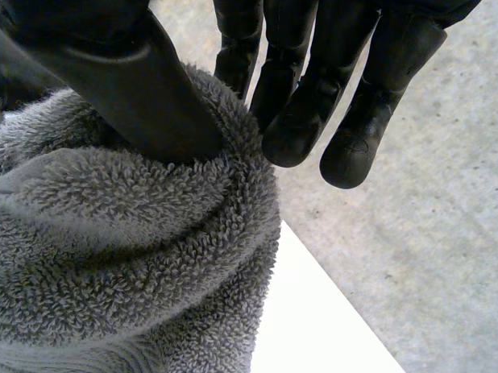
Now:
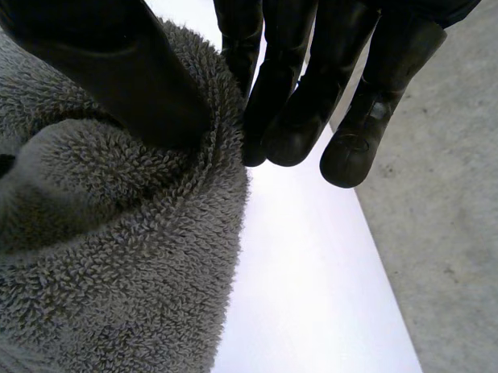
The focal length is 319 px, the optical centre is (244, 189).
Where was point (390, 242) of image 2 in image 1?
[338, 269]
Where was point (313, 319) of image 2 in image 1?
[298, 353]
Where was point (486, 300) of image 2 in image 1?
[421, 289]
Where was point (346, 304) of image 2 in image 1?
[321, 332]
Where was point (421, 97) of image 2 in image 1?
[318, 152]
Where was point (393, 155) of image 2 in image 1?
[315, 199]
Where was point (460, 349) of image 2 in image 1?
[421, 338]
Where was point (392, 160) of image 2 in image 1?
[315, 204]
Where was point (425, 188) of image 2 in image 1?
[346, 218]
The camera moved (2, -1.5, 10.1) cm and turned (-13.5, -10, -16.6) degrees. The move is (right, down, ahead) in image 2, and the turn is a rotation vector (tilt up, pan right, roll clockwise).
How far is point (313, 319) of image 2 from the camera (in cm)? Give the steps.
Same point in image 1: (298, 353)
Lens distortion: small
With the camera's turn undone = (298, 353) rotated by (13.5, 10, 16.6) degrees = (312, 287)
Parallax in y = 287 − 319 = -32 px
Pixels from centre = 287 − 189 = 98 px
Depth = (focal length × move down − pixels from centre × move ahead) / parallax = (319 × (-1.5) − 98 × 10.1) / (-32) = (-478.5 − 989.8) / (-32) = -1468.3 / (-32) = 45.9 cm
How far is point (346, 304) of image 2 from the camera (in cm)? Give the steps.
Same point in image 1: (321, 332)
Lens distortion: small
With the camera's turn undone = (321, 332) rotated by (13.5, 10, 16.6) degrees = (340, 277)
Parallax in y = 277 − 304 = -27 px
Pixels from centre = 277 − 189 = 88 px
Depth = (focal length × move down − pixels from centre × move ahead) / parallax = (319 × (-1.5) − 88 × 10.1) / (-27) = (-478.5 − 888.8) / (-27) = -1367.3 / (-27) = 50.6 cm
